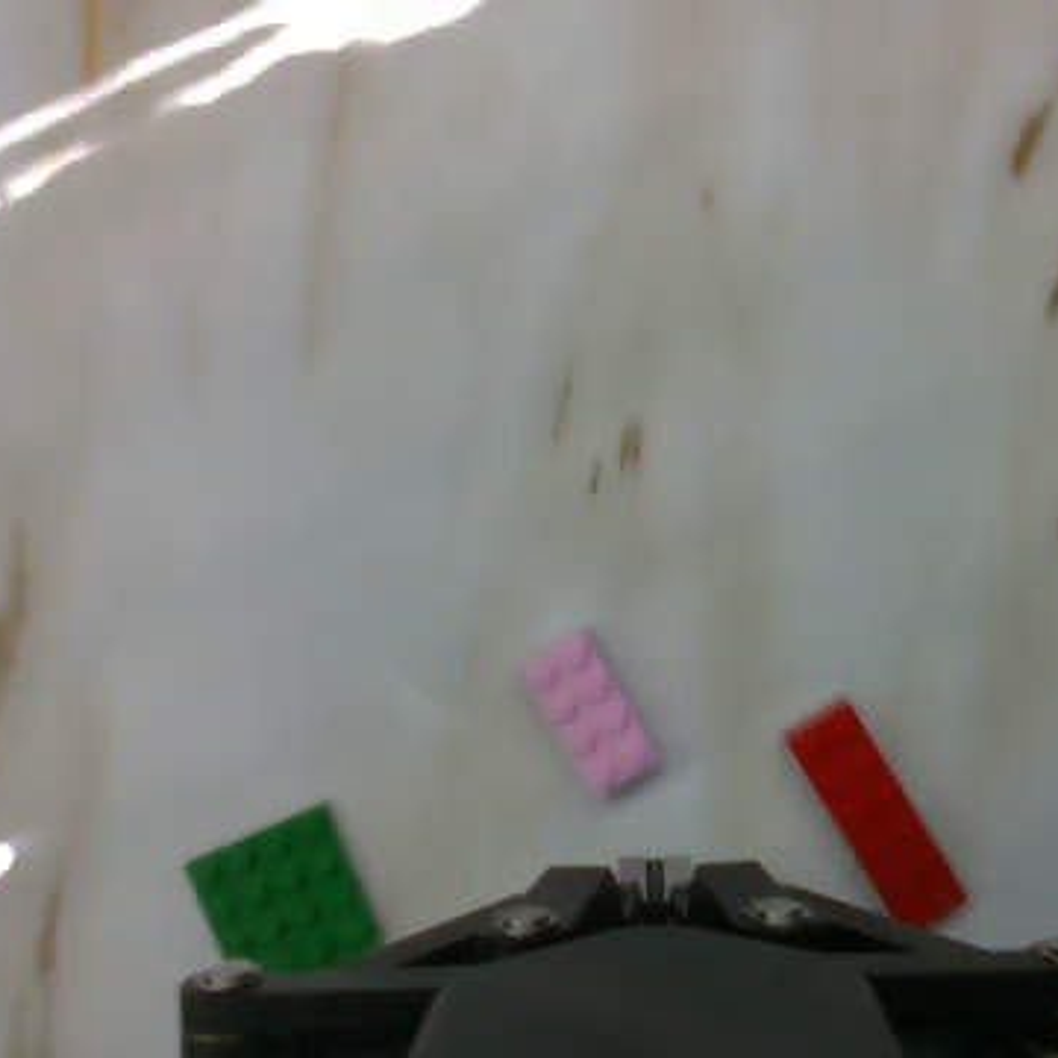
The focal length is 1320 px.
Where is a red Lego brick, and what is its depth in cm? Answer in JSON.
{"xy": [853, 780], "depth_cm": 28.2}
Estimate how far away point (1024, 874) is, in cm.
29.0
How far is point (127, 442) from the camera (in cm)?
28.8
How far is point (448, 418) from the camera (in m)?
0.288
